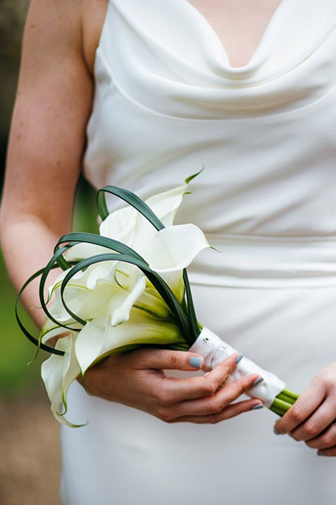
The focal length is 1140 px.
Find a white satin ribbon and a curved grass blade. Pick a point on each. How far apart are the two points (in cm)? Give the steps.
White satin ribbon: pixel (241, 369), depth ≈ 106.7 cm
Curved grass blade: pixel (157, 225), depth ≈ 104.2 cm
Offset across the image ≈ 15.5 cm
Depth offset = 106.7 - 104.2 = 2.5 cm
Distance = √(offset across the image² + depth offset²) = √(15.5² + 2.5²) = 15.7 cm
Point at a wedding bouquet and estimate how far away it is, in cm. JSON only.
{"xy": [131, 297], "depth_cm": 98.8}
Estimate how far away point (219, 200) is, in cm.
121.3
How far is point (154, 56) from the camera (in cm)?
122.5
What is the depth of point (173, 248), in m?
1.028
